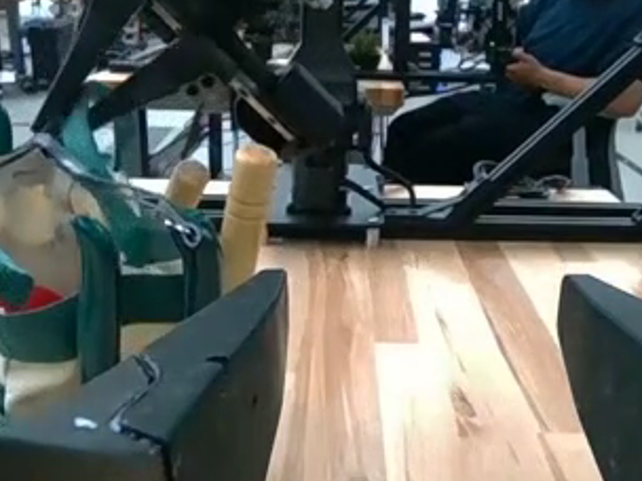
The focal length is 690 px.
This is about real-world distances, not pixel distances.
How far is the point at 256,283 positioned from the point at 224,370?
2.7 cm

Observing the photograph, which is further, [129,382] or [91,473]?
[129,382]

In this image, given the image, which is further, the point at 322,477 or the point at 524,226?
the point at 524,226

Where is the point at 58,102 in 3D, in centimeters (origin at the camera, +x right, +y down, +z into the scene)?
(-10.9, -5.8, 29.1)

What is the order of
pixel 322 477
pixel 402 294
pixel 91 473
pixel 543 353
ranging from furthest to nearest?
1. pixel 402 294
2. pixel 543 353
3. pixel 322 477
4. pixel 91 473

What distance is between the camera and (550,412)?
16.31 inches

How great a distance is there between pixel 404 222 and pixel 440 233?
0.124 feet

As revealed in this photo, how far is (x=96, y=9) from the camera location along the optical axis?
0.29 metres

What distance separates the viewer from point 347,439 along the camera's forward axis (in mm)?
392

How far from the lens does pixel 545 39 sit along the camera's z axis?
1.92m

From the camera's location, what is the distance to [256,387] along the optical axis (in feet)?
0.29

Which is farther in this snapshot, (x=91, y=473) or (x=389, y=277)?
(x=389, y=277)

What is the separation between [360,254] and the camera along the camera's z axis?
64.5 centimetres

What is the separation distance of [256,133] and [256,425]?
11.05 inches

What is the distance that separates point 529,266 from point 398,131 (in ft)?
4.95

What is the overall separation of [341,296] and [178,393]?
495 millimetres

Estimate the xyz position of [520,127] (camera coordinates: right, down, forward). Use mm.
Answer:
(590, -334, 1963)

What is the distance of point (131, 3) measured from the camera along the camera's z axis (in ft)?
0.96

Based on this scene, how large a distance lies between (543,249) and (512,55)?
1296mm

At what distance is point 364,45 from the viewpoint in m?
1.87

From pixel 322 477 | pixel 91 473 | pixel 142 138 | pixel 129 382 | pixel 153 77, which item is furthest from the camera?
pixel 142 138

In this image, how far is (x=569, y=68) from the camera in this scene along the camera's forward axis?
1.87m

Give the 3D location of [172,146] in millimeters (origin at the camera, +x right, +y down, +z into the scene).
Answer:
(-423, -272, 1987)
